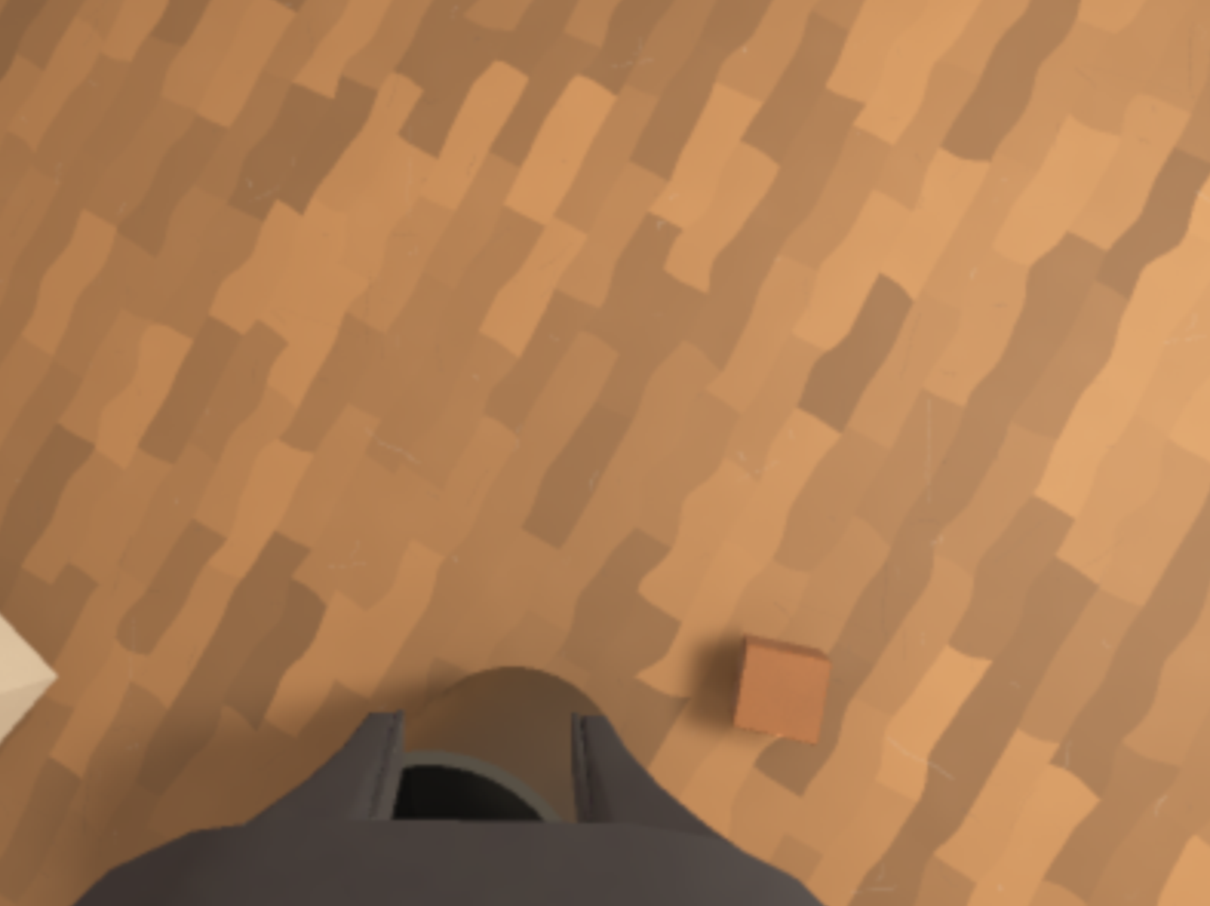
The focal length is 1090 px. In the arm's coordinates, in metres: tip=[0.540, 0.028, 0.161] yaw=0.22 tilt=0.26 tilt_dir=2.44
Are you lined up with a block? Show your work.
Block: pixel (781, 689)
Spot straight below the gripper: (612, 579)
Offset right in the picture ≈ 0.051 m
Offset up in the picture ≈ -0.028 m
Picture right, in the arm's axes = (cos(yaw), sin(yaw)) = (cos(0.22), sin(0.22)) = (0.976, 0.218)
Picture up, in the arm's axes = (-sin(yaw), cos(yaw)) = (-0.218, 0.976)
Move = offset right × picture right + offset up × picture up = 0.051 × (0.976, 0.218) + (-0.028) × (-0.218, 0.976) = (0.056, -0.016) m
Target = tip + move = (0.540, 0.028) + (0.056, -0.016) = (0.596, 0.012) m
Length of the move = √(0.056² + (-0.016)²) = 0.058 m
Lined up (within 0.02 m)? 0.058 ≥ 0.02, so no
